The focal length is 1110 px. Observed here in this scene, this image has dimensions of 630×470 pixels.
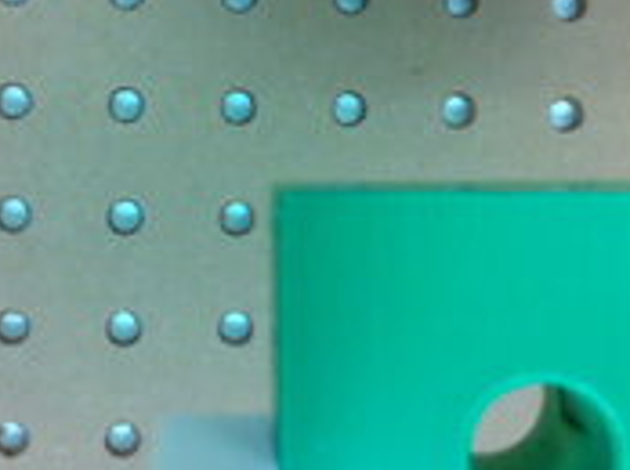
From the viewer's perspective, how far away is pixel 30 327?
0.25m

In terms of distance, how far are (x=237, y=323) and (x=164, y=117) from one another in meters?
0.05

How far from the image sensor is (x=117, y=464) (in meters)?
0.26

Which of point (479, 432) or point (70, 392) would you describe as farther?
point (70, 392)

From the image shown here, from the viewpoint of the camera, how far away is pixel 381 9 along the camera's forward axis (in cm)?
25.2

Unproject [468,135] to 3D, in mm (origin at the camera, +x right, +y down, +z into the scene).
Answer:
(35, -23, 258)

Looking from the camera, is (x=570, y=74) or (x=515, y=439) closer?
(x=515, y=439)

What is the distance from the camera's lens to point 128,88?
0.25 metres

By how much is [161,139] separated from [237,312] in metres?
0.04

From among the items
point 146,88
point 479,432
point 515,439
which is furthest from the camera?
point 146,88

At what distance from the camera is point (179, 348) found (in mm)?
255

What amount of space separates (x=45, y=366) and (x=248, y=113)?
0.242 ft

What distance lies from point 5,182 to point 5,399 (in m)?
0.05

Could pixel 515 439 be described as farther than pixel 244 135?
No

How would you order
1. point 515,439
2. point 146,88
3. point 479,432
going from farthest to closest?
point 146,88, point 515,439, point 479,432

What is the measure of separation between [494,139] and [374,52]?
34 millimetres

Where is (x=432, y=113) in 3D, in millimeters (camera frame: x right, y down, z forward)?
(27, -28, 256)

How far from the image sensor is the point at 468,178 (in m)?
0.26

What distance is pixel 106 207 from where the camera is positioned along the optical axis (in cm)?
24.9

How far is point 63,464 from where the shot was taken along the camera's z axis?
25.4 centimetres

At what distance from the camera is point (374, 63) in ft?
0.83

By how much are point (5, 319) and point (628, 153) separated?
148mm

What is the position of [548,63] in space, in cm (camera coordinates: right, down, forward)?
(5.4, -4.0, 25.8)
